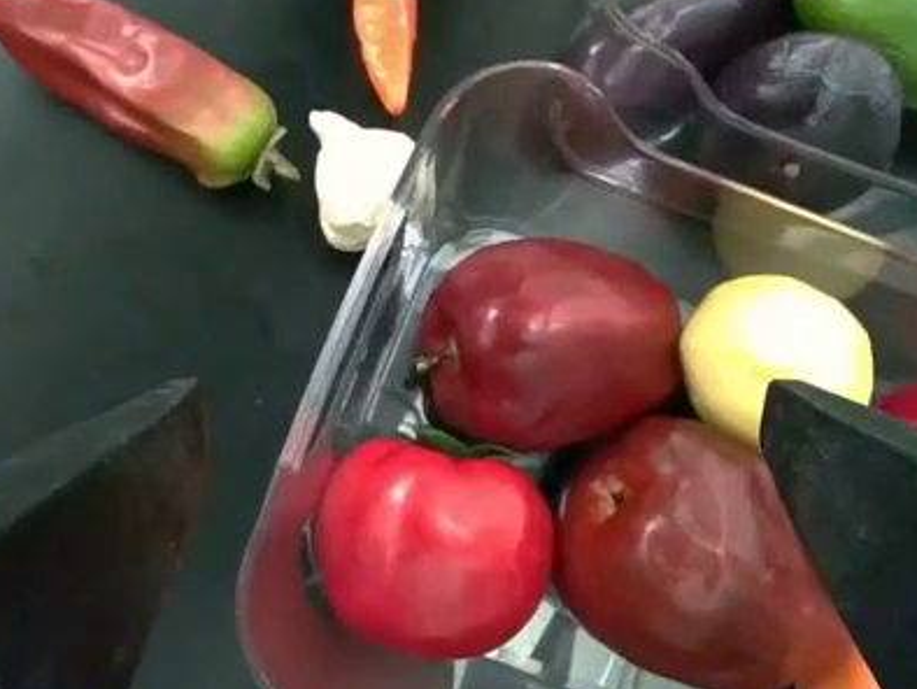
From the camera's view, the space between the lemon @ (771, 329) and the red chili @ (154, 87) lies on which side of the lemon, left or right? left
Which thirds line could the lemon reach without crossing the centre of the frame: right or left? right
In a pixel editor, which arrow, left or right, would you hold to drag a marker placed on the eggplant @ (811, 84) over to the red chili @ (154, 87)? left
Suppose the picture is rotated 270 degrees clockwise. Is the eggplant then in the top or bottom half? top
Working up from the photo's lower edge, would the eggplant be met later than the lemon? yes
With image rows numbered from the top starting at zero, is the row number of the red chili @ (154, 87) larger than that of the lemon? no
